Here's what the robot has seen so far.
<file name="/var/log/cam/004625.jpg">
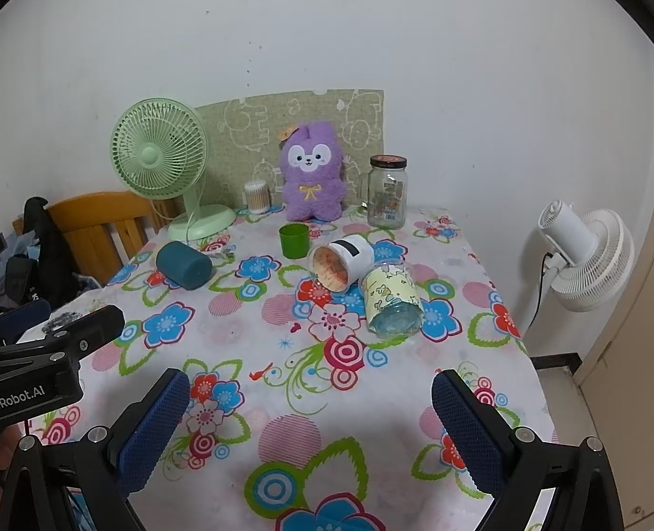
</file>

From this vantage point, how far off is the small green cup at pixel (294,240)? 0.484 meters
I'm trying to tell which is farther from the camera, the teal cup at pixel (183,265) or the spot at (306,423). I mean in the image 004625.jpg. the teal cup at pixel (183,265)
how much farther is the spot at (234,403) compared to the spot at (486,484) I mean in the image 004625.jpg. 0.208 meters
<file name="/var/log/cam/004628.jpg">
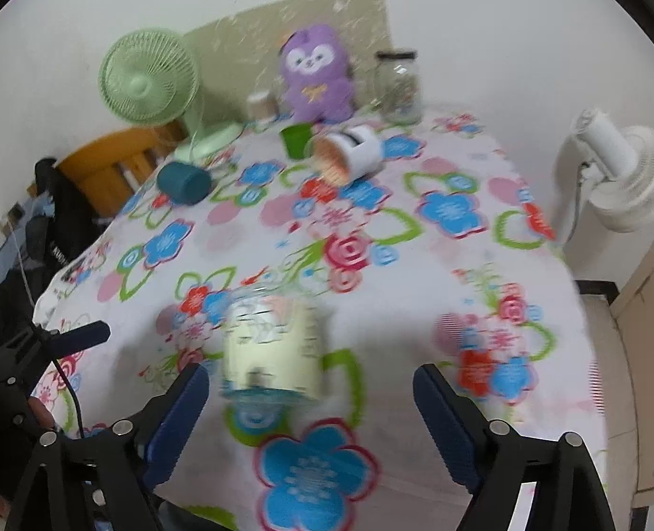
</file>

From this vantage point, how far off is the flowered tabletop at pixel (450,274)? 0.249 meters
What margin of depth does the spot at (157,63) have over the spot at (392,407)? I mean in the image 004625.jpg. 0.262 meters
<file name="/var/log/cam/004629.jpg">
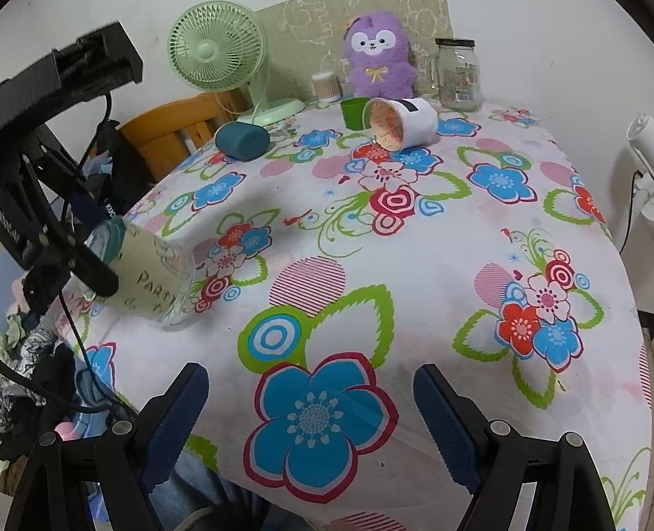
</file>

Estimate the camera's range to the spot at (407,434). 0.131 meters
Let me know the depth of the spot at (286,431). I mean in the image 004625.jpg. 0.239 meters
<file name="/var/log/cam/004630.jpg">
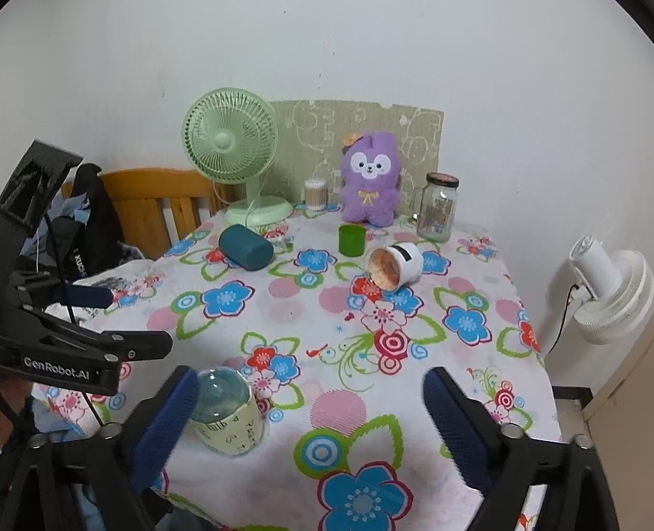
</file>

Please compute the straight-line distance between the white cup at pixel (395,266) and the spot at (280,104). 0.534 meters
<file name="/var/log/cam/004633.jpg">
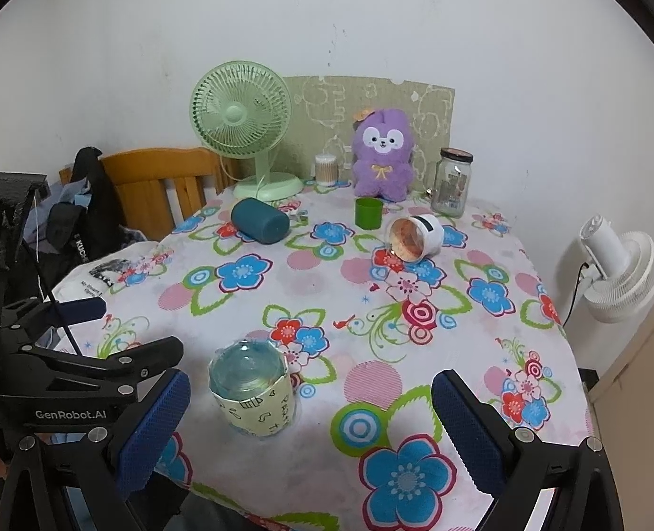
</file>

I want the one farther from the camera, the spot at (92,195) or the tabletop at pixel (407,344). the spot at (92,195)
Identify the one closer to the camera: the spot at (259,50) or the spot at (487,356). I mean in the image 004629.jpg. the spot at (487,356)
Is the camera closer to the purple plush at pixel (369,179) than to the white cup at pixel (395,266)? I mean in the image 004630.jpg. no
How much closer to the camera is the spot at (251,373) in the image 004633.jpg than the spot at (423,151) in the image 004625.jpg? 0.432 meters
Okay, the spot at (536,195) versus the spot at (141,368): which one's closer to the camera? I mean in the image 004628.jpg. the spot at (141,368)
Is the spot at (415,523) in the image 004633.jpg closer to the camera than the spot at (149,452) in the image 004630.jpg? no
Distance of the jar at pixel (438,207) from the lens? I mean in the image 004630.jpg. 0.575 meters
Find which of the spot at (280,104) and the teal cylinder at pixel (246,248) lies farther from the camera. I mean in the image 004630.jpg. the spot at (280,104)
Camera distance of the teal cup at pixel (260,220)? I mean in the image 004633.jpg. 0.466 meters
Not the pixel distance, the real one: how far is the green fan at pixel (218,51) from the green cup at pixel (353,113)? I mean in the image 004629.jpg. 0.303 meters
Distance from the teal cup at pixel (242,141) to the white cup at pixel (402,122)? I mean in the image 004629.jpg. 0.245 meters
